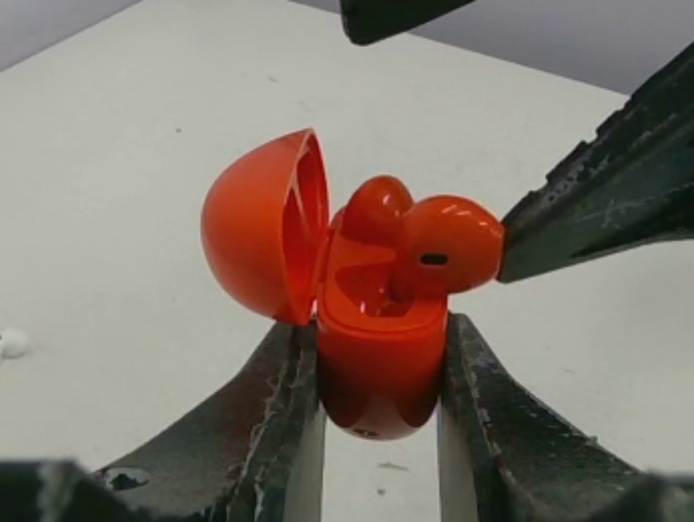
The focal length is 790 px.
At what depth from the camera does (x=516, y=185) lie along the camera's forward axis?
60.6 cm

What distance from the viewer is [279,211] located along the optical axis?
11.7cm

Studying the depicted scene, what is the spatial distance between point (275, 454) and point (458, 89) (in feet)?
2.206

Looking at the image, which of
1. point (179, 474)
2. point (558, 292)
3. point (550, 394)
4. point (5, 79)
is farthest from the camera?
point (5, 79)

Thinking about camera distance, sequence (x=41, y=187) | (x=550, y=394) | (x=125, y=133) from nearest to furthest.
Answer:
1. (x=550, y=394)
2. (x=41, y=187)
3. (x=125, y=133)

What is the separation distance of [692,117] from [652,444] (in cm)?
36.4

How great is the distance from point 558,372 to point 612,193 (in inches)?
14.41

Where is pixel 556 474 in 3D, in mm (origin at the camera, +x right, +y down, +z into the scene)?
(20, 21, 76)

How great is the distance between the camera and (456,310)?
1.634 ft

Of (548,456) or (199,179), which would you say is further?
(199,179)

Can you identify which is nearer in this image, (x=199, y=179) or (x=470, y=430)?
(x=470, y=430)

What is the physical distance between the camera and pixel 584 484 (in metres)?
0.072

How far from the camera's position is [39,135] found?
2.025 ft

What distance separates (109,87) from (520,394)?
64.4cm

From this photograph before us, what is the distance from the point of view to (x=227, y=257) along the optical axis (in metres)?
0.119

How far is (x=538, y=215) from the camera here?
118mm

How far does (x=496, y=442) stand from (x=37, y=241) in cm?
48.9

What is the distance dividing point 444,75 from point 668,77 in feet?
2.147

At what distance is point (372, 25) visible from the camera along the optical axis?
161 mm

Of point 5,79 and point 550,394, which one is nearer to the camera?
point 550,394

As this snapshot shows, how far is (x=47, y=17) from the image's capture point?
0.744 m

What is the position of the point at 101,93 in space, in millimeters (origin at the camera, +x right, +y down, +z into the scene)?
(-208, -142, 672)

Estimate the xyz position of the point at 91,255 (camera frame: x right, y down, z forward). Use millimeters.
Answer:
(-164, -4, 515)
